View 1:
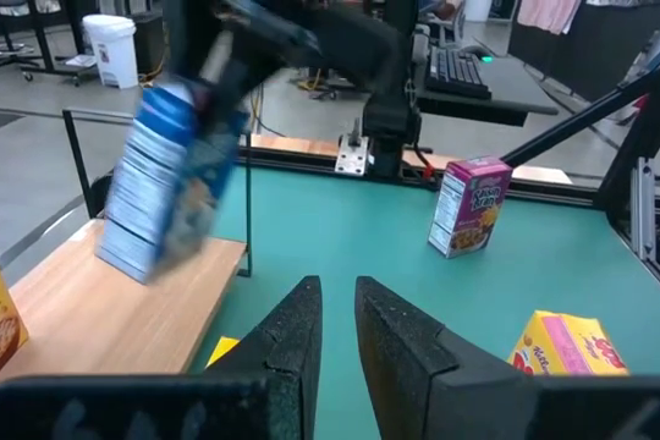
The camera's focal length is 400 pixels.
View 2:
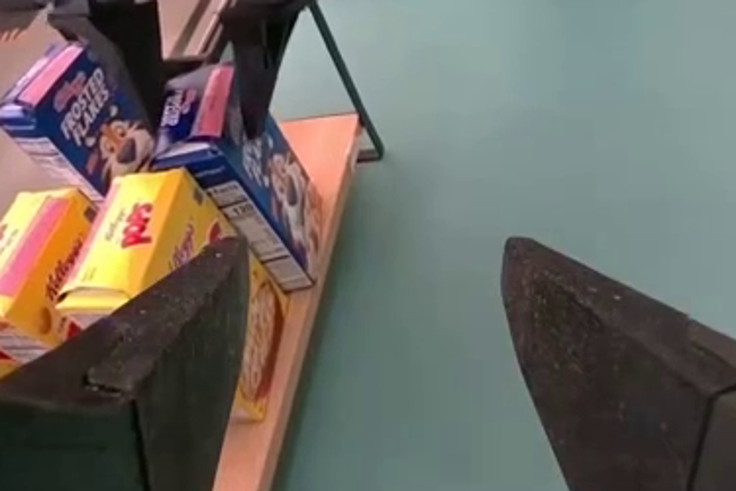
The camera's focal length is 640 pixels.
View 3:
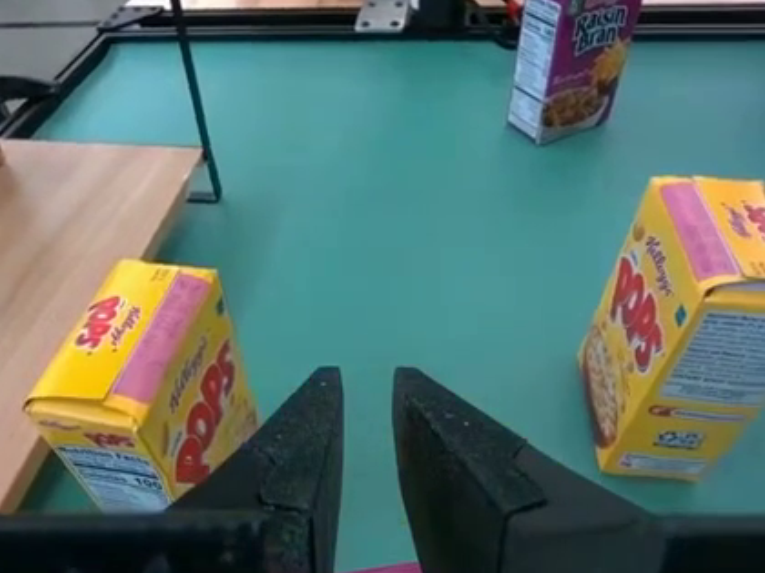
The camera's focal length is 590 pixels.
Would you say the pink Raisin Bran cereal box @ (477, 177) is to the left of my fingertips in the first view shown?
no
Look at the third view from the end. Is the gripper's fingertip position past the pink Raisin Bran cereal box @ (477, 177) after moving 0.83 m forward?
yes
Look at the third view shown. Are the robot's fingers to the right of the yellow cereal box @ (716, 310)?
no
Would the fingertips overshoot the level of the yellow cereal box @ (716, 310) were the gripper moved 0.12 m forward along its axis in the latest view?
yes
